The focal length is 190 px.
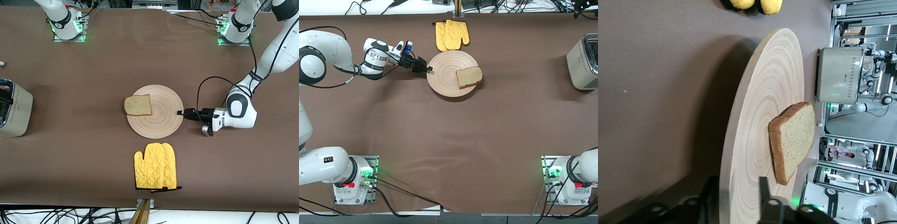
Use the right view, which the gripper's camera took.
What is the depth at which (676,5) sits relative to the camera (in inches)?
5.07

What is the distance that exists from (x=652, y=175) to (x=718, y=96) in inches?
3.42

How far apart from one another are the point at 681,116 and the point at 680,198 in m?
0.07

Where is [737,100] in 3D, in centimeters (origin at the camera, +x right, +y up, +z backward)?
(-0.7, 0.8, -13.6)

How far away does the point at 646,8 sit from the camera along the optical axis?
110mm

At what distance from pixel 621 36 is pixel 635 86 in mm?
26

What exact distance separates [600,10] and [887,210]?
0.99 m

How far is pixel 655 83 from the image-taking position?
0.12 metres

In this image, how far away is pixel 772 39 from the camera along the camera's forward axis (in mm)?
189

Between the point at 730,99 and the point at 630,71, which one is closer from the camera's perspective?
the point at 630,71

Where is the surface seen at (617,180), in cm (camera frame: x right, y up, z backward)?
(-7.1, -3.7, -10.4)

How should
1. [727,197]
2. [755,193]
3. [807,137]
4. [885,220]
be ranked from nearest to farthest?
[727,197] → [755,193] → [807,137] → [885,220]

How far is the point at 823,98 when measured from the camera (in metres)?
0.85

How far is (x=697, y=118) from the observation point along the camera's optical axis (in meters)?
0.16

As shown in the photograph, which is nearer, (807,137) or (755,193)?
(755,193)

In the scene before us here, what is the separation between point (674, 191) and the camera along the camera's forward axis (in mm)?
143

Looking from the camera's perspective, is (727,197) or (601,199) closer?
(601,199)

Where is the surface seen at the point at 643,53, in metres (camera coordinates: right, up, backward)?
(-0.060, 0.034, -0.111)

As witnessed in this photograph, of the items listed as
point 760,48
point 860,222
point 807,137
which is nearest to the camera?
point 760,48

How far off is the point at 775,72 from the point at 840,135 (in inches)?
84.68

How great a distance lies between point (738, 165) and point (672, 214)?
84mm

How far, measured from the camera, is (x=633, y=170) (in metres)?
0.11

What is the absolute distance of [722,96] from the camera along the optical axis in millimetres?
186
